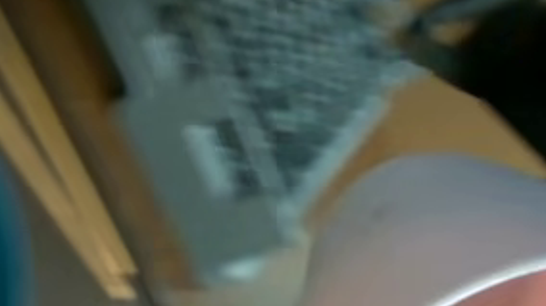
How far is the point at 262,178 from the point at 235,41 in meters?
0.20

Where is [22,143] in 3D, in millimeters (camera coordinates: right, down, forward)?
(-159, -6, 399)

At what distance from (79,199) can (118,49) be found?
0.364 ft

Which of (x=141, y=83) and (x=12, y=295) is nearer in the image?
(x=12, y=295)

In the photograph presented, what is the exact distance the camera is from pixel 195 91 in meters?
0.44

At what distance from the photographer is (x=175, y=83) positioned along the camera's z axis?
44.6 centimetres

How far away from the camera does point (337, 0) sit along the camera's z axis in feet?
2.68

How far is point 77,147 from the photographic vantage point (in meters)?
0.44

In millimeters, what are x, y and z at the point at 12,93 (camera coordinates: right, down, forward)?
(-166, -38, 401)

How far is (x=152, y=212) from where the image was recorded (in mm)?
486

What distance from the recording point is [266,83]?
63.3 cm

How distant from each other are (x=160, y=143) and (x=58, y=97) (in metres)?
0.08

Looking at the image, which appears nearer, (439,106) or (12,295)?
(12,295)

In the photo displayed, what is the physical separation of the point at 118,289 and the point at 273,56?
31.6 centimetres

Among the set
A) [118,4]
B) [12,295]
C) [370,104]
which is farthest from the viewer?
[370,104]

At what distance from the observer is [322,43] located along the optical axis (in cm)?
75.0

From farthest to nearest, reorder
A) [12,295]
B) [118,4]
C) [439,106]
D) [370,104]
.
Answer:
[439,106]
[370,104]
[118,4]
[12,295]

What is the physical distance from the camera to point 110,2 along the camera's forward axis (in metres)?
0.44

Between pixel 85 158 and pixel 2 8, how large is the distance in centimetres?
11.2

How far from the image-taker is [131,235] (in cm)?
46.0

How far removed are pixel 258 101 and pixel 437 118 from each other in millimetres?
416

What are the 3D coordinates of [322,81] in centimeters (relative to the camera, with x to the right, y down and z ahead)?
(5.6, -8.1, 71.5)

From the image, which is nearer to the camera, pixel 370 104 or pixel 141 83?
pixel 141 83
